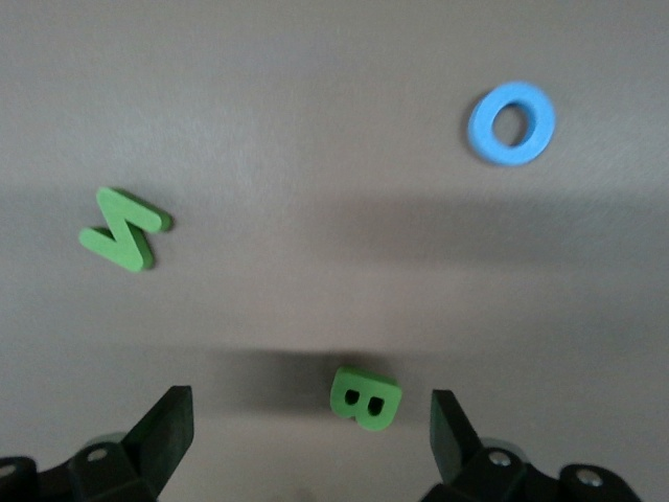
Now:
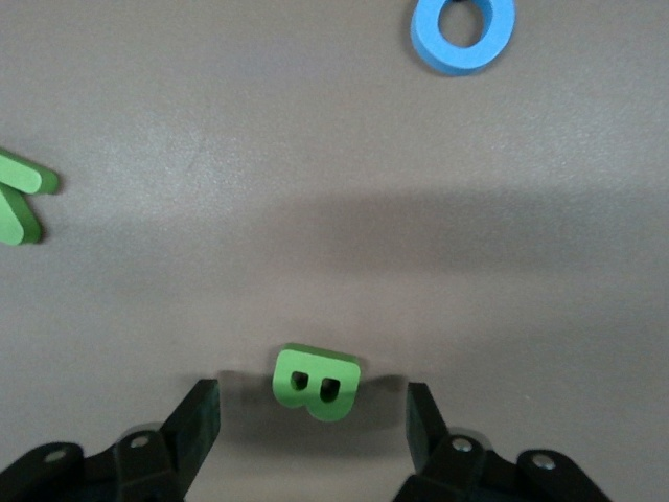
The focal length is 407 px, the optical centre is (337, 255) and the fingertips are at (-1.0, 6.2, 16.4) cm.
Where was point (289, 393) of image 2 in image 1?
[342, 406]
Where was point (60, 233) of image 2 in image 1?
[168, 263]
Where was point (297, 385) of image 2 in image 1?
[349, 400]
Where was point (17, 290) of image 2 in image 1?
[131, 305]
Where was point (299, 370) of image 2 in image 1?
[352, 389]
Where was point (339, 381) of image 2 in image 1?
[383, 400]
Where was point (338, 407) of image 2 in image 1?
[381, 420]
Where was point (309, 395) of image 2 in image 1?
[358, 409]
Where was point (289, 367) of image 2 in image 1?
[344, 386]
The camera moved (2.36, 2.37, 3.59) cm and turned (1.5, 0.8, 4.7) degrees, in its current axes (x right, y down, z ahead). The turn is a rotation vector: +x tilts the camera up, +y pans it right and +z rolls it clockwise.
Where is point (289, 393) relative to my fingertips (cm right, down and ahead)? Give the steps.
Match in image 1: (342, 406)
Lens distortion: small
With the camera's turn undone = (342, 406) rotated by (-1.5, -0.8, -4.7) degrees = (349, 417)
Shift in x = 349 − 289 = 60 px
Pixels from centre = 349 − 337 = 12 px
Depth = (focal length × move right − pixels from centre × move ahead) / shift = (407 × 2.36 − 12 × 3.59) / 60 = (960.52 − 43.08) / 60 = 917.44 / 60 = 15.3 cm
Right of the camera = (x − centre x) × depth / focal length = (289 − 337) × 15.3 / 407 = -1.8 cm
Down from the camera = (y − centre y) × depth / focal length = (393 − 255) × 15.3 / 407 = 5.2 cm
From the fingertips = (right, down, depth) − fingertips = (-1.8, 5.2, 15.3) − (-1.0, 6.2, 16.4) = (-0.8, -1.0, -1.1) cm
Between the fingers? maybe
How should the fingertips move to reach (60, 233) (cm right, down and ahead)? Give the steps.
Match in image 1: (168, 263)
Lens distortion: small
With the camera's turn undone = (168, 263) rotated by (-1.5, -0.8, -4.7) degrees = (163, 288)
Shift in x = 163 − 60 = 103 px
Pixels from centre = 163 − 337 = -174 px
Depth = (focal length × move right − pixels from centre × move ahead) / shift = (407 × 2.36 − (-174) × 3.59) / 103 = (960.52 − (-624.66)) / 103 = 1585.18 / 103 = 15.4 cm
Right of the camera = (x − centre x) × depth / focal length = (60 − 337) × 15.4 / 407 = -10.5 cm
Down from the camera = (y − centre y) × depth / focal length = (233 − 255) × 15.4 / 407 = -0.8 cm
From the fingertips = (right, down, depth) − fingertips = (-10.5, -0.8, 15.4) − (-1.0, 6.2, 16.4) = (-9.5, -7.0, -1.0) cm
Between the fingers? no
